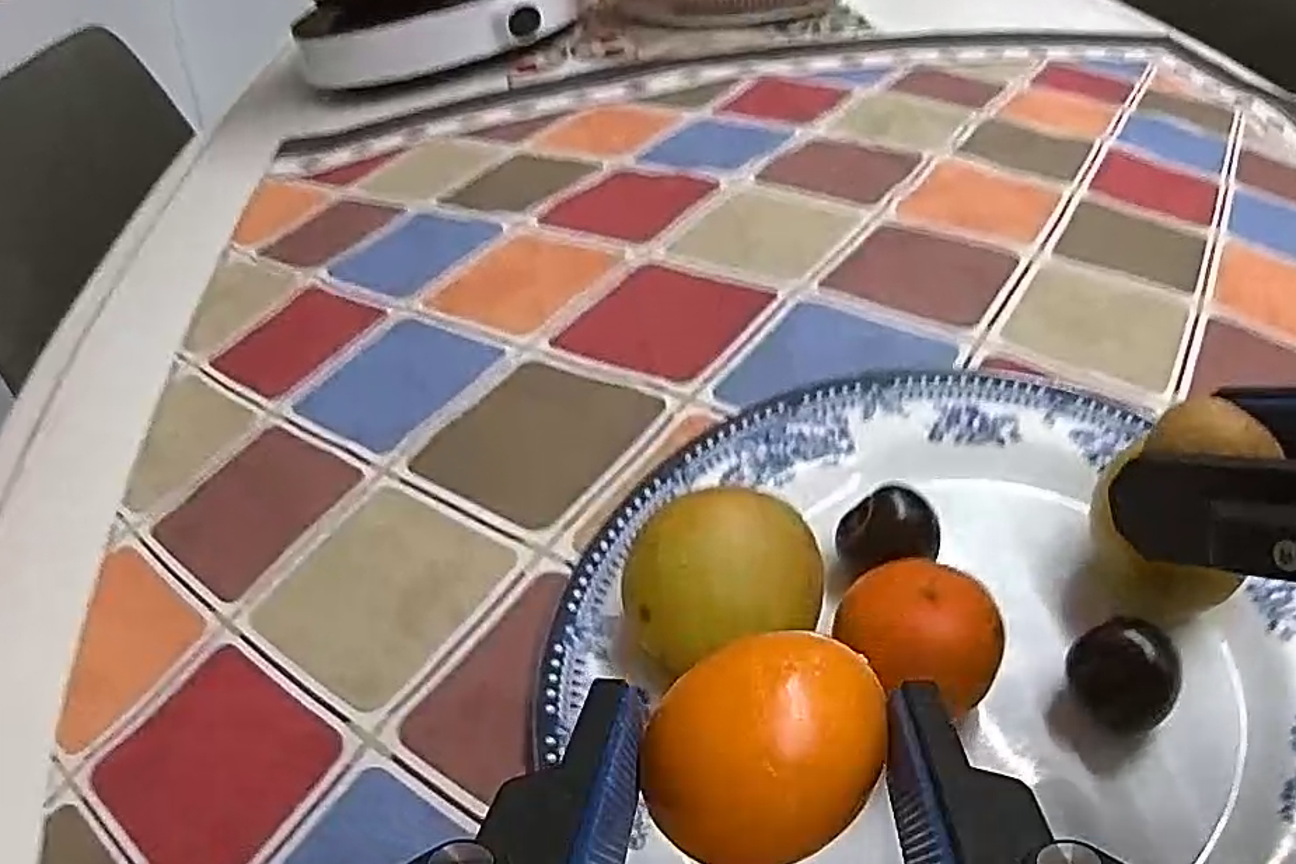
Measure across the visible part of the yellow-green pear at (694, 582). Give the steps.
True size ≈ 4.7 cm
Edges: (622, 612), (813, 534)
Apparent size = √((813 − 622)² + (612 − 534)²) = 206 px
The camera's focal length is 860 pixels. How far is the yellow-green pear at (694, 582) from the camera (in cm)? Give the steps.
Depth = focal length × true size / apparent size = 860 × 4.7 / 206 = 19.6 cm
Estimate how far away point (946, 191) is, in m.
0.40
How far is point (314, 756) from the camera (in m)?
0.20
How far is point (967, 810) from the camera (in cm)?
8.4
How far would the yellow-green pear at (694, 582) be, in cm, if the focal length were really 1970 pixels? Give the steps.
Depth = focal length × true size / apparent size = 1970 × 4.7 / 206 = 44.9 cm
